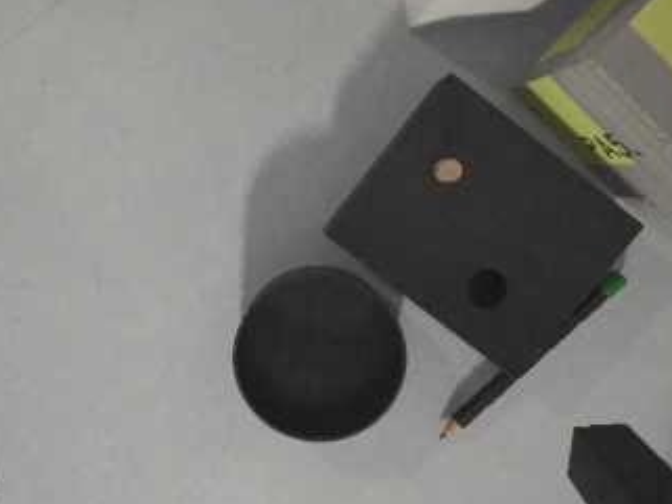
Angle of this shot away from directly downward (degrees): 8 degrees
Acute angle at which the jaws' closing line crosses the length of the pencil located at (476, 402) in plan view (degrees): 43 degrees
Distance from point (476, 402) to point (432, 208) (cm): 7.8 cm
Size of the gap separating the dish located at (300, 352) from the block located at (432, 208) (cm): 0.5 cm
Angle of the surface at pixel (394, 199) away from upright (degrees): 90 degrees
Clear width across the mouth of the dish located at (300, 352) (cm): 5.6 cm
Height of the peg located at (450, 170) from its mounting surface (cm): 0.8 cm
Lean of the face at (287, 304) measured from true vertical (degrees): 90 degrees
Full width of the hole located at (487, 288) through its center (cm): 1.4 cm
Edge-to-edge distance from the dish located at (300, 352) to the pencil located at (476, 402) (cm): 2.8 cm
